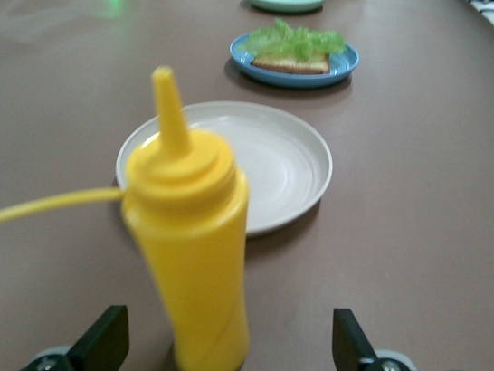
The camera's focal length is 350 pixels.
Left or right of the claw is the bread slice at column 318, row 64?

Right

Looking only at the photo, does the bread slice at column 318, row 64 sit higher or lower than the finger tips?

Higher

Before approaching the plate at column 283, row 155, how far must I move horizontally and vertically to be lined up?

0.041 metres to the right; 0.070 metres up

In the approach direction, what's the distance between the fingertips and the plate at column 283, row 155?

0.208 metres

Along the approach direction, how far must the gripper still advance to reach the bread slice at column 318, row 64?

0.366 metres

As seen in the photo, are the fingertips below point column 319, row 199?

Yes

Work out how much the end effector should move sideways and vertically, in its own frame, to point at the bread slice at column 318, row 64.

0.103 metres to the right; 0.197 metres up

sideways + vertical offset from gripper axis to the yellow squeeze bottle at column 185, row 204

0.012 metres to the left; 0.060 metres up

